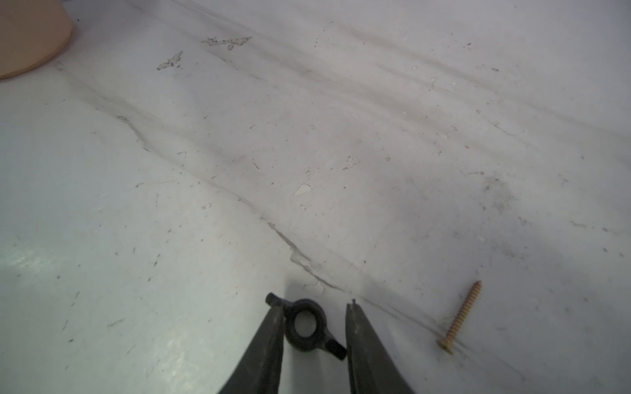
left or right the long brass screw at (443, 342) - right
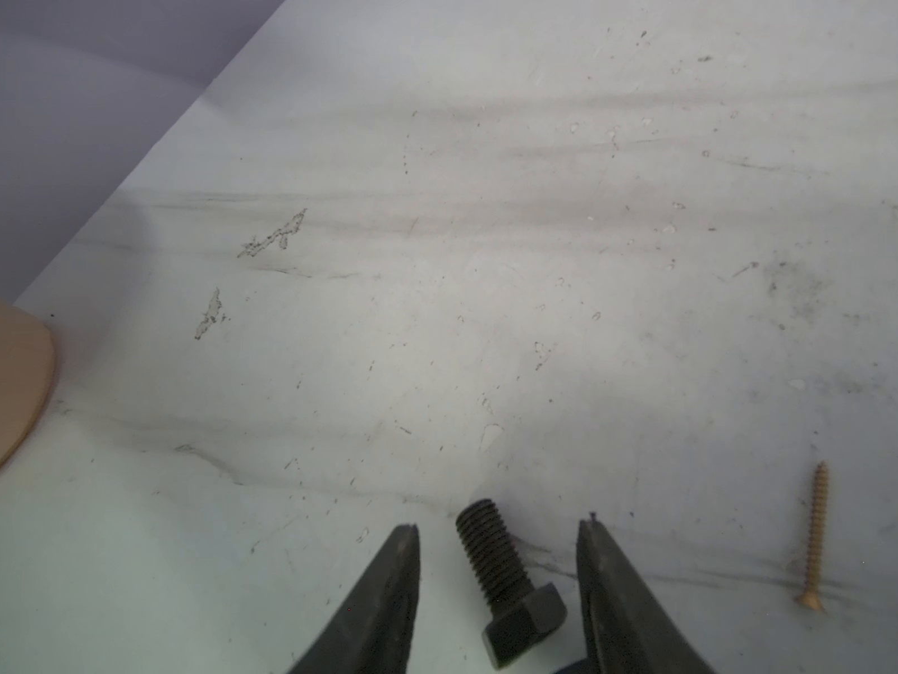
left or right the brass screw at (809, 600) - right
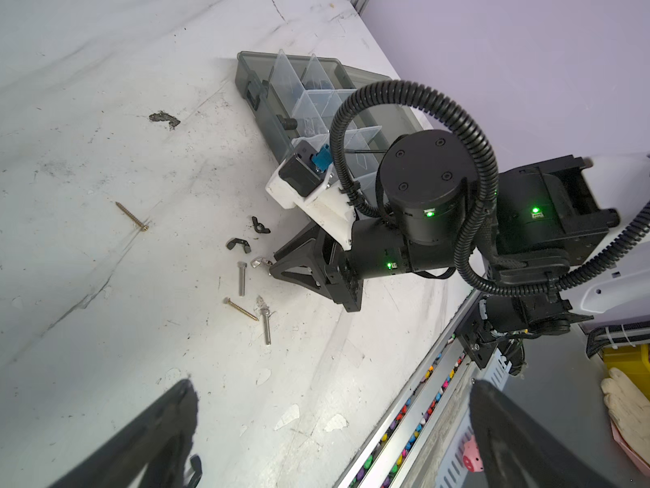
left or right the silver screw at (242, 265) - left
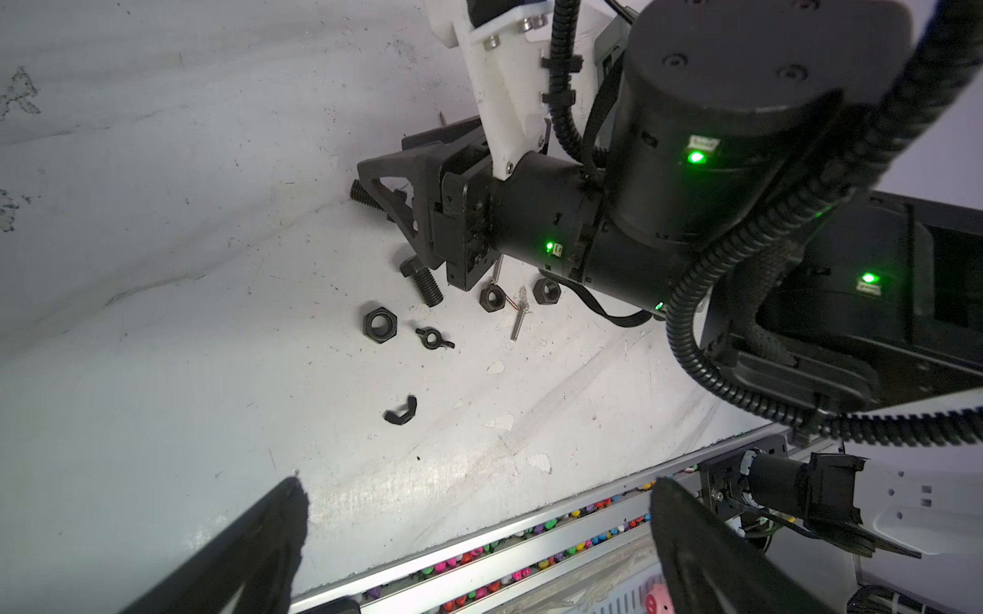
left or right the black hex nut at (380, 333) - left
